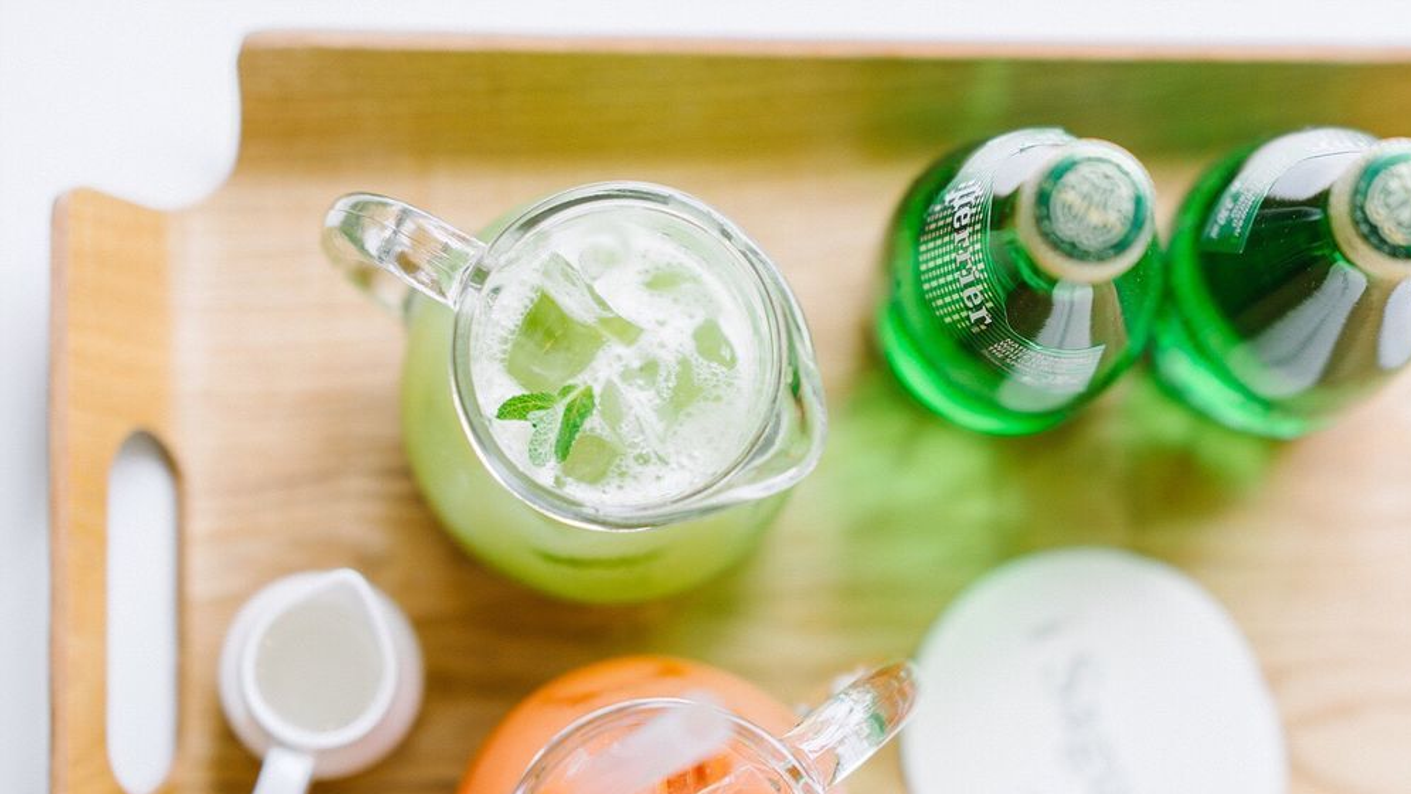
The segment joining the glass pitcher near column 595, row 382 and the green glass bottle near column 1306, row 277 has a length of 18 cm.
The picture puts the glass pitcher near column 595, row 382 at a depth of 49 cm.
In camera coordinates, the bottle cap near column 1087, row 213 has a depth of 48 cm.
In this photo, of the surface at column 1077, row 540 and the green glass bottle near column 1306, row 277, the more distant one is the surface at column 1077, row 540.
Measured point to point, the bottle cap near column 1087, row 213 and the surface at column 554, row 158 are 19 cm apart.
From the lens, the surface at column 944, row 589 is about 61 cm away.
